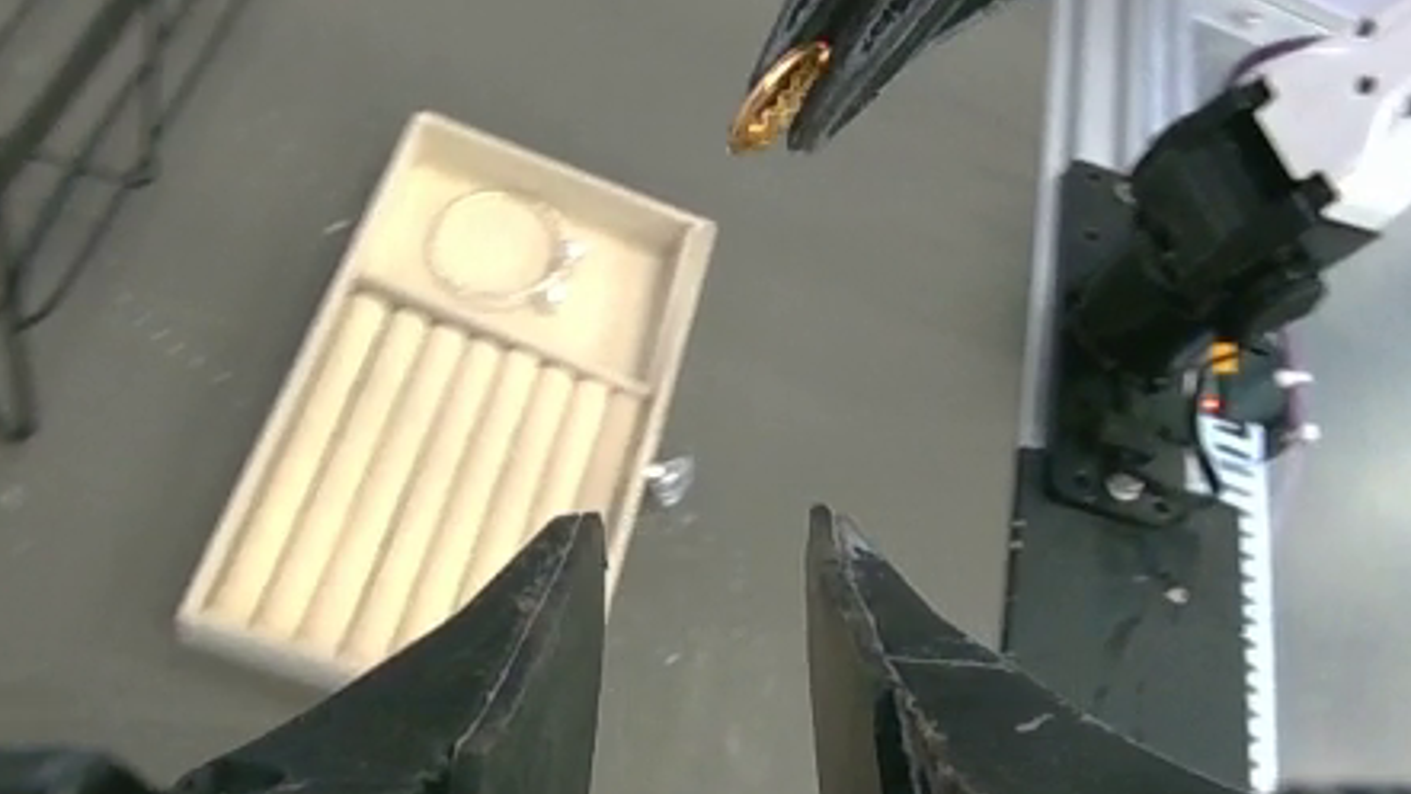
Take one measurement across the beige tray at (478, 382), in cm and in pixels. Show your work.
Physical size ~ 13.4 cm
Edges: (292, 370), (634, 506)
Size in pixels = sqrt((634 - 292)**2 + (506 - 370)**2) = 368 px
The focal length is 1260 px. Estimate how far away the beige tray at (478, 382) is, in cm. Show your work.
Depth = focal length * physical size / size in pixels = 1260 * 13.4 / 368 = 45.9 cm
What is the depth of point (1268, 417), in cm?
61.3
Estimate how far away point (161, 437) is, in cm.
45.2
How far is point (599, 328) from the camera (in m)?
0.52
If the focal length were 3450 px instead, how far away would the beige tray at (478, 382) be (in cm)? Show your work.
Depth = focal length * physical size / size in pixels = 3450 * 13.4 / 368 = 125.6 cm
